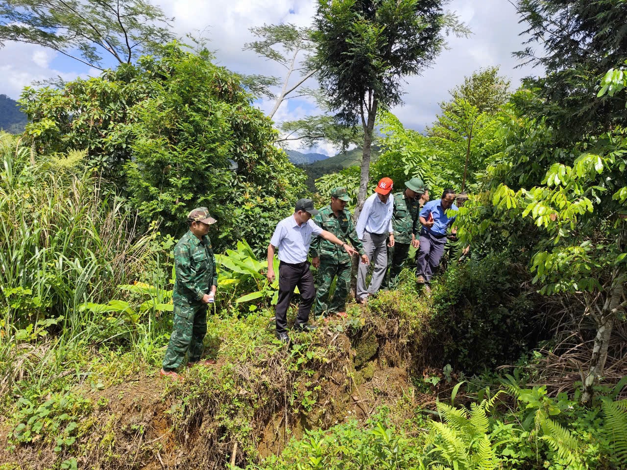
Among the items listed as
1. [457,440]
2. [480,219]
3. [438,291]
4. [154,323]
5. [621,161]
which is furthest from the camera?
[438,291]

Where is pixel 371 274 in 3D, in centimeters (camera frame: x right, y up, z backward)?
(102, -70, -621)

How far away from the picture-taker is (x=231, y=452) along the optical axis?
3951mm

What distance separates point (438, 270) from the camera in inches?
246

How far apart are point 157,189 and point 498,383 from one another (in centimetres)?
561

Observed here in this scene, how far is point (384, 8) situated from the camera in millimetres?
5113

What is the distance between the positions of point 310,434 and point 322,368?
0.77m

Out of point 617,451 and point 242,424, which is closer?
point 617,451

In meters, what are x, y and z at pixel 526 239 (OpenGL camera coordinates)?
(2.10, -0.04, -3.44)

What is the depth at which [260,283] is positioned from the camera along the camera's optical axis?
553cm

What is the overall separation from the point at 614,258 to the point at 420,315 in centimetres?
301

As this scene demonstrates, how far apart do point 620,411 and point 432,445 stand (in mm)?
1551

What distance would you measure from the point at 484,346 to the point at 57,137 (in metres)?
7.97

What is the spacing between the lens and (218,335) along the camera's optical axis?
4723 mm

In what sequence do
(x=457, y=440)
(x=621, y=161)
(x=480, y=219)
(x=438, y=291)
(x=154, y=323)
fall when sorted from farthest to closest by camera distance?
1. (x=438, y=291)
2. (x=154, y=323)
3. (x=480, y=219)
4. (x=457, y=440)
5. (x=621, y=161)

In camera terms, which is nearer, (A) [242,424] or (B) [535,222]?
(B) [535,222]

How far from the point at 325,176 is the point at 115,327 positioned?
5.90 m

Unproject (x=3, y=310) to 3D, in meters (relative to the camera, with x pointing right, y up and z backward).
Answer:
(-3.51, -0.86, -3.96)

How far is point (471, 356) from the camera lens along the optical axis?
210 inches

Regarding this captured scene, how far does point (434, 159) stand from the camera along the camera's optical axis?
7793 mm

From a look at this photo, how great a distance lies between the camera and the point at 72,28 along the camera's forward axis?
1276cm

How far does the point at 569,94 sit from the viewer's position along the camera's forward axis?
266cm

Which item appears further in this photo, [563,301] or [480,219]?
[563,301]
